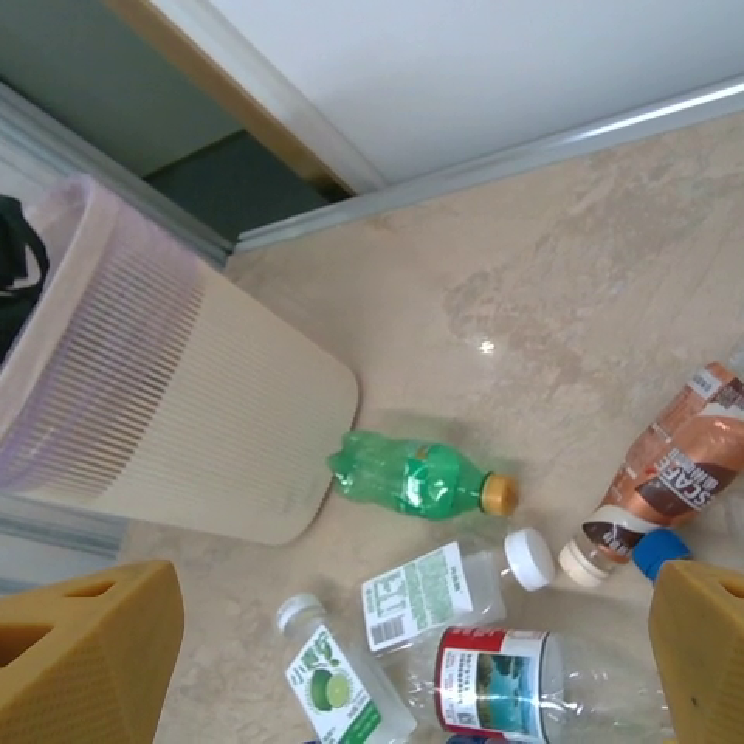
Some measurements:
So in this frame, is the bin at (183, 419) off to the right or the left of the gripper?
Left.
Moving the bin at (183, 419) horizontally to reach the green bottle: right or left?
Right.
